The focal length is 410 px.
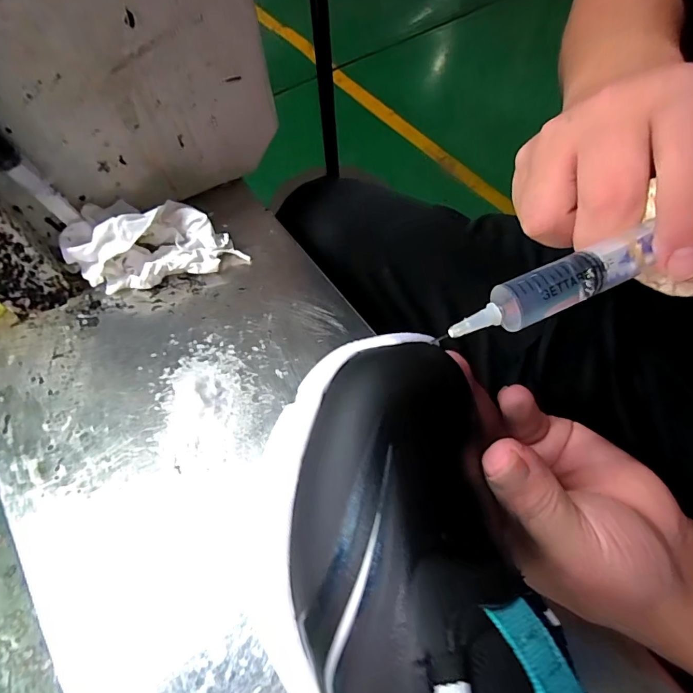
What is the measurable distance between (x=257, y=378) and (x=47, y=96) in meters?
0.20

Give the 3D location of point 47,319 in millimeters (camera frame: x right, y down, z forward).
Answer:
(-205, -18, 306)

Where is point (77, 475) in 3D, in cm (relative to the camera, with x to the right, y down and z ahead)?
(-15.4, 7.5, 25.3)

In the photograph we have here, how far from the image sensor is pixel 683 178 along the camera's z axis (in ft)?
0.40

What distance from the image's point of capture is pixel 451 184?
1432 millimetres

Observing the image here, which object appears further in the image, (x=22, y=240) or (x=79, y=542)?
(x=22, y=240)

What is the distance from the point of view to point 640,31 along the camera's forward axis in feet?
0.71

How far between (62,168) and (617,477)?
37.1cm

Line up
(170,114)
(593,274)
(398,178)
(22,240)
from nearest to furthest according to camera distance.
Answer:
(593,274) → (22,240) → (170,114) → (398,178)

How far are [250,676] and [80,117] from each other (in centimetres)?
33.1

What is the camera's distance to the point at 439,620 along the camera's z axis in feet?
0.30

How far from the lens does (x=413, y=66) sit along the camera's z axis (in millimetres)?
1942

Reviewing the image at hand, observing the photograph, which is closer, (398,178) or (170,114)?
(170,114)

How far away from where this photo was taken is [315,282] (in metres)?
0.31

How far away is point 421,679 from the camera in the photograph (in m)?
0.09

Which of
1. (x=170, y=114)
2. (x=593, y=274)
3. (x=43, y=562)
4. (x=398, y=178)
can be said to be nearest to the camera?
(x=593, y=274)

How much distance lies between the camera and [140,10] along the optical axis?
0.25m

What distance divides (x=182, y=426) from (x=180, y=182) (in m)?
0.20

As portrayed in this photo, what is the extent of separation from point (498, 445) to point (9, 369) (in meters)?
0.31

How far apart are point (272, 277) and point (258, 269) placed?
0.049 ft

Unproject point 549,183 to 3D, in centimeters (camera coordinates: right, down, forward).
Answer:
(8.4, -6.7, 16.4)

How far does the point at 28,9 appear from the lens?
0.759ft

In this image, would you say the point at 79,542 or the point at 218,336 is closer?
the point at 79,542
